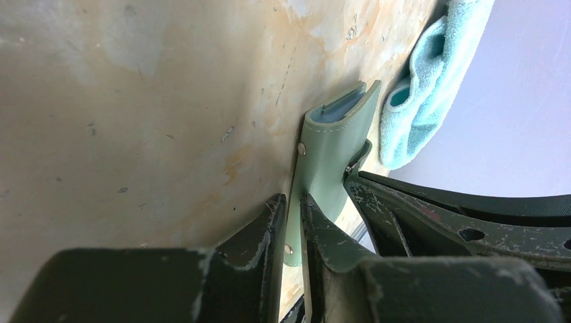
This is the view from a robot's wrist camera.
From where the picture was taken, the light blue towel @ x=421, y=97 is about 11 inches away.
To line the gripper up with the light blue towel, it needs to move 5 inches right.
